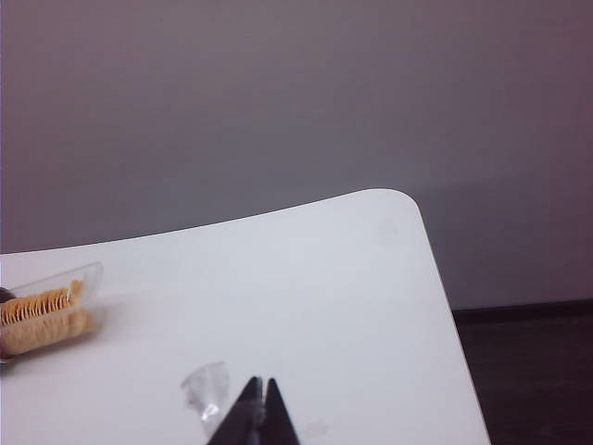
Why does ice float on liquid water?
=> Ice floats because it is less dense than liquid water.
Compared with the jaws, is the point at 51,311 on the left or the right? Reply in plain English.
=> Left, judging by the image.
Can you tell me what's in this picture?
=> A white table with a rounded corner stands in front of a plain grey wall, with a tan and brown item in clear plastic at the left edge, a small crumpled clear or whitish thing near the bottom, and dark gripper tips at the bottom edge.
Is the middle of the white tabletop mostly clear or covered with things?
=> mostly clear
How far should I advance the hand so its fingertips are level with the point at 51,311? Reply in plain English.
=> Still 20.4 cm.
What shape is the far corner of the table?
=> rounded
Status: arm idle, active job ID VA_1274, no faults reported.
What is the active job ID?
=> The active job ID is VA_1274.
